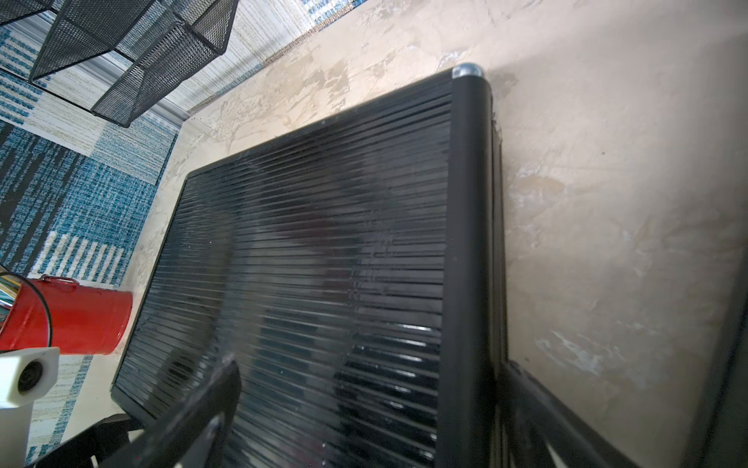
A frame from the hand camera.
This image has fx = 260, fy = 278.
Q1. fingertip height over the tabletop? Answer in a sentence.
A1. To bring its tips level with the tabletop, the hand must descend 7.1 centimetres.

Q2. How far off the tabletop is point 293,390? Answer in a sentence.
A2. Relative to the tabletop, the height of point 293,390 is 6.0 centimetres.

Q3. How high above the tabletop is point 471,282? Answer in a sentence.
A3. Relative to the tabletop, the height of point 471,282 is 6.1 centimetres.

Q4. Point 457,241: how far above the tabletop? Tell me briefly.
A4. Measured up from the tabletop, point 457,241 is at 6.2 centimetres.

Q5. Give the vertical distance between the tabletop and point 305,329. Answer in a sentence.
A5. Relative to the tabletop, the height of point 305,329 is 5.9 centimetres.

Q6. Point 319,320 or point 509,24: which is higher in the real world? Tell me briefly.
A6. The one that's higher is point 319,320.

